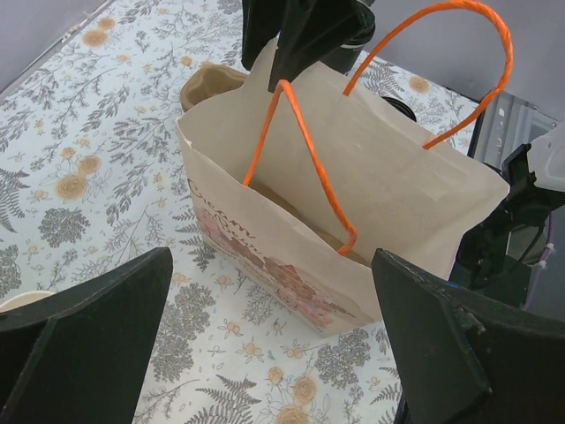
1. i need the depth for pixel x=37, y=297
0.326 m.
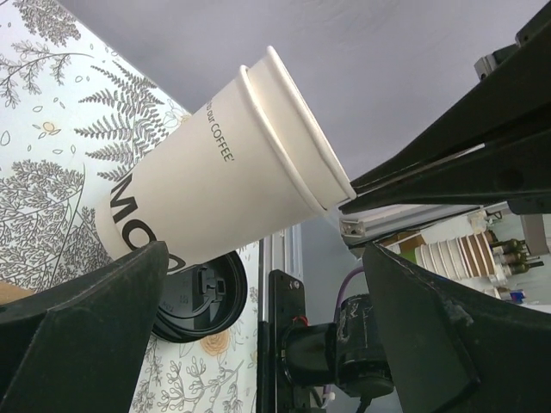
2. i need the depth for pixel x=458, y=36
0.357 m.
